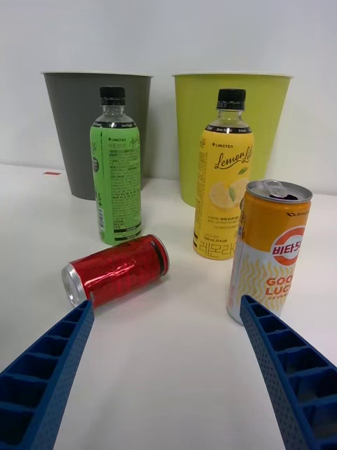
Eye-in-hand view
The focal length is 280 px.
Question: In Hebrew reading order, which of the red can at (x=107, y=275) or the orange-gold can at (x=272, y=226) would be read last?
1: the orange-gold can 2: the red can
Answer: 2

Question: Camera's view: is rightward or leftward the way to push the red can at (x=107, y=275) so it ends up touching the orange-gold can at (x=272, y=226)?
1: leftward 2: rightward
Answer: 2

Question: If you swept your gaze across the photo from one side edge to the other, which edge, left or right, should you start from to reach the yellow bottle at (x=226, y=150) as late as possible?
1: right 2: left
Answer: 2

